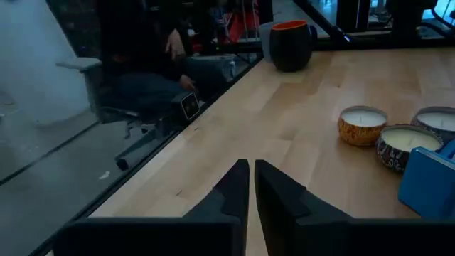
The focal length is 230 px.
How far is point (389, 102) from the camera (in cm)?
39.5
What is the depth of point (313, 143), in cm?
34.3
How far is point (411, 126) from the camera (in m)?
0.281
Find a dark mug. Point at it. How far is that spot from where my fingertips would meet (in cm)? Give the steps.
Where the fingertips would meet: at (250, 168), depth ~ 10.9 cm
Dark mug: at (293, 34), depth ~ 55.9 cm
Forward = object depth - fingertip depth = 55.9 - 10.9 = 45.0 cm
Right of the fingertips ~ 14.8 cm
Down from the fingertips ~ -24.9 cm
Distance = sqrt(forward**2 + right**2 + down**2) = sqrt(45.0**2 + 14.8**2 + (-24.9)**2) = 53.5 cm
